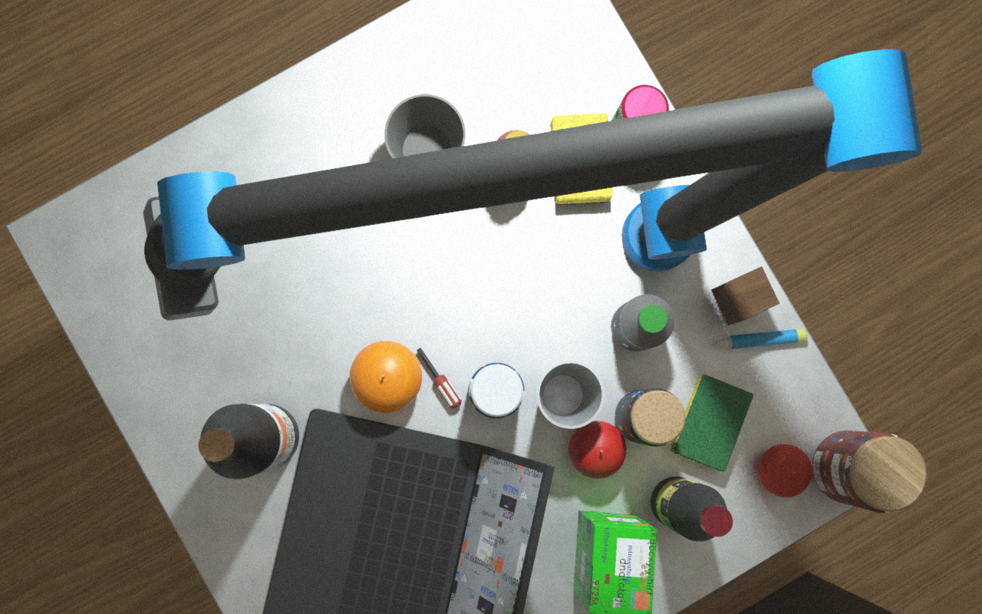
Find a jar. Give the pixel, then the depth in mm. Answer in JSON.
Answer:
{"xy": [650, 417], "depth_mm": 1299}

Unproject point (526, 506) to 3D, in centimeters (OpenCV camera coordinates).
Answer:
(3.7, 20.7, 125.6)

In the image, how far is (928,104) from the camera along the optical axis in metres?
2.38

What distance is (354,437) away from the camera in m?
1.41

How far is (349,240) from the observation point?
4.710 ft

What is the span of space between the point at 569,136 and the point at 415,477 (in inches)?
24.14

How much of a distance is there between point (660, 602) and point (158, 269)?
70.4 centimetres

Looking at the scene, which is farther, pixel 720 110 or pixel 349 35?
pixel 349 35

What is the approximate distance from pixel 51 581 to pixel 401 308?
3.979ft

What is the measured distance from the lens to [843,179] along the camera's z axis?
7.762 ft

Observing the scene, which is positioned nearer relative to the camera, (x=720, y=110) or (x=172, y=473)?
(x=720, y=110)

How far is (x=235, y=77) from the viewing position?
2.35 m

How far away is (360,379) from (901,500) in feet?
1.96

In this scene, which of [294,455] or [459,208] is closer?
[459,208]

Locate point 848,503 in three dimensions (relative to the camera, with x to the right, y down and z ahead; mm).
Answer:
(400, 220, 1356)

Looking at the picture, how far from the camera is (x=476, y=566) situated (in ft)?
4.40

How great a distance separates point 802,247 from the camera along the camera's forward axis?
235.3 centimetres

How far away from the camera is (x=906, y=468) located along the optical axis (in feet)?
4.21
